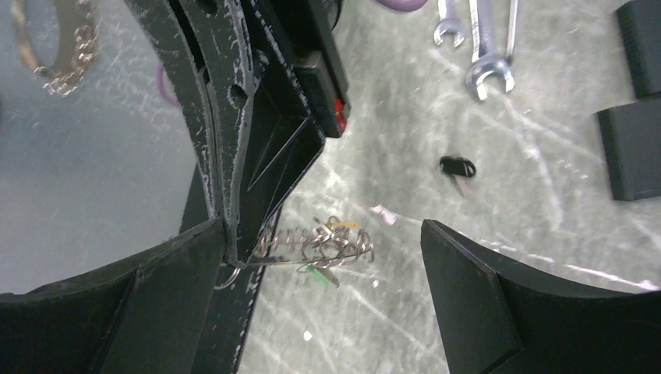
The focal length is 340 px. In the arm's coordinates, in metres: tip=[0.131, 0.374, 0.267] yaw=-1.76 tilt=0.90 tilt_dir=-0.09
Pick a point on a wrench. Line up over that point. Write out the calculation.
Wrench: pixel (489, 64)
Spot straight below the gripper: (359, 205)
Gap right in the image: about 0.146 m
Gap up in the image: about 0.160 m
Image right, in the arm's axes = (cos(yaw), sin(yaw)) = (cos(-1.76), sin(-1.76)) = (-0.188, -0.982)
Image up, in the arm's axes = (-sin(yaw), cos(yaw)) = (0.982, -0.188)
Move = gap right * image right + gap up * image up = 0.146 * (-0.188, -0.982) + 0.160 * (0.982, -0.188) = (0.130, -0.173) m
Target = tip + move = (0.131, 0.374) + (0.130, -0.173) = (0.261, 0.201) m
Length of the move = sqrt(0.130^2 + (-0.173)^2) = 0.216 m
Already lined up (within 0.02 m)? 0.216 >= 0.02, so no
